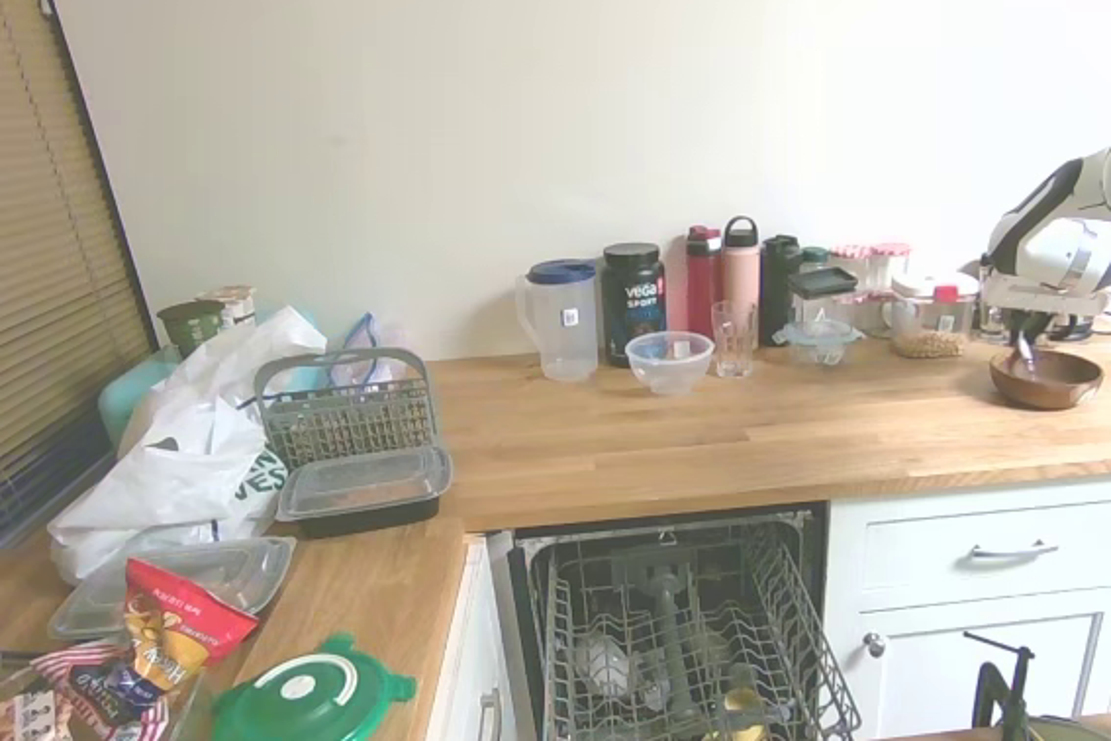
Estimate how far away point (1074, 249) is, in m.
1.099
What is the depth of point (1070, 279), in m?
1.116
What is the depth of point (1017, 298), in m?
1.301
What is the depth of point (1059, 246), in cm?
110.4
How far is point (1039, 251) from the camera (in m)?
1.112
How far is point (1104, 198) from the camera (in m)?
0.928
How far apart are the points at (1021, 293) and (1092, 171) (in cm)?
37.7
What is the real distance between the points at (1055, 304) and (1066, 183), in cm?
38.9
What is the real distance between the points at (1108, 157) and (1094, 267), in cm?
22.8
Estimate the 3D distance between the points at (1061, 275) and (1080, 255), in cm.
3.6
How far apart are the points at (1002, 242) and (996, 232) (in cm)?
3.1
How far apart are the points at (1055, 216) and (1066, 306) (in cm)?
35.1
